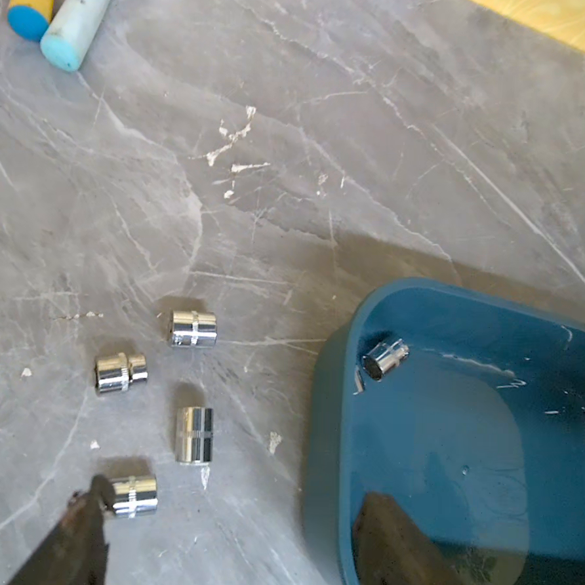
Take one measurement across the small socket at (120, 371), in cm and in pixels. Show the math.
Actual size ≈ 2.6 cm
Opposite edges: (95, 375), (147, 367)
Apparent size = sqrt((147 - 95)^2 + (375 - 367)^2) = 53 px
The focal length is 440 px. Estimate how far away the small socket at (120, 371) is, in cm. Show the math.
Depth = focal length * actual size / apparent size = 440 * 2.6 / 53 = 21.6 cm
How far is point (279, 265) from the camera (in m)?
0.288
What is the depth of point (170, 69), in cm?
31.3
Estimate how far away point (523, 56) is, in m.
0.439
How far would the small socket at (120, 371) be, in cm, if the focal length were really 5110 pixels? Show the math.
Depth = focal length * actual size / apparent size = 5110 * 2.6 / 53 = 250.7 cm
